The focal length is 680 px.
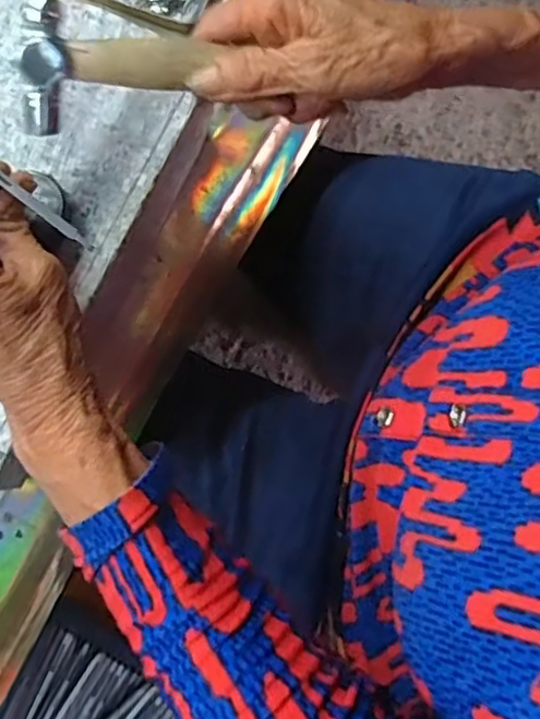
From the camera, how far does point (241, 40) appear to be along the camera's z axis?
293mm

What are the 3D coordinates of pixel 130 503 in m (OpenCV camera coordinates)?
(-0.057, 0.055, 0.280)

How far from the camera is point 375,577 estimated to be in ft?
1.303

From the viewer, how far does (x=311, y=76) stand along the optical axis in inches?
10.65

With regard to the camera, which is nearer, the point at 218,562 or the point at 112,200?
the point at 218,562

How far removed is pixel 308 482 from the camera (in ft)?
1.548

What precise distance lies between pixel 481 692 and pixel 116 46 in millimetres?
290

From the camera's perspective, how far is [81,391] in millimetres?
284

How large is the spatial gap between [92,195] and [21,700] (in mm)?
438

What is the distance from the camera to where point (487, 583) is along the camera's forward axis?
272 mm

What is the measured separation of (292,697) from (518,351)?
0.165 m

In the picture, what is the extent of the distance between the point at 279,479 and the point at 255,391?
0.069m

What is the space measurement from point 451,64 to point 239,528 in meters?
0.296

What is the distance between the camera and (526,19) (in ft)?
0.944

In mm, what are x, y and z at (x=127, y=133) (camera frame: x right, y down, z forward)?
(-76, -120, 338)

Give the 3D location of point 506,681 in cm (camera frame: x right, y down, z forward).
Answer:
(7.7, 10.4, 26.4)

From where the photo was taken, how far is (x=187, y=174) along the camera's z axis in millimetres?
415

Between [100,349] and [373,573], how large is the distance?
237mm

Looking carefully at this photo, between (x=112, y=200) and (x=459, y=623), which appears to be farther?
(x=112, y=200)

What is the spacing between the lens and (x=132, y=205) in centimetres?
33.5
